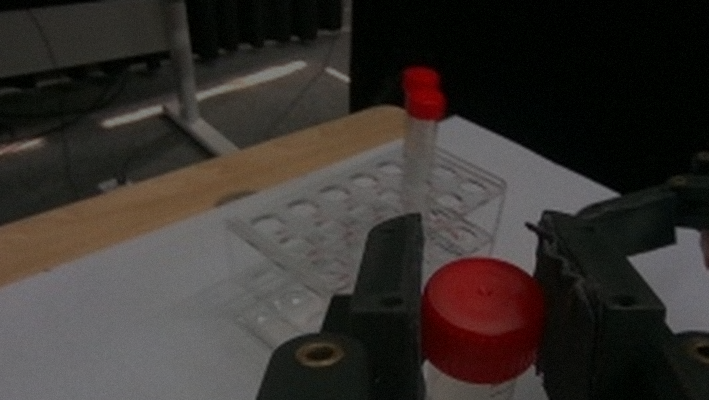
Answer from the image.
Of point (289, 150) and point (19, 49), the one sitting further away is point (19, 49).
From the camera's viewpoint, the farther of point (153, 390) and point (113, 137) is point (113, 137).
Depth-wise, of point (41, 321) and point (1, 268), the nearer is point (41, 321).
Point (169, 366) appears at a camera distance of 0.33 meters.
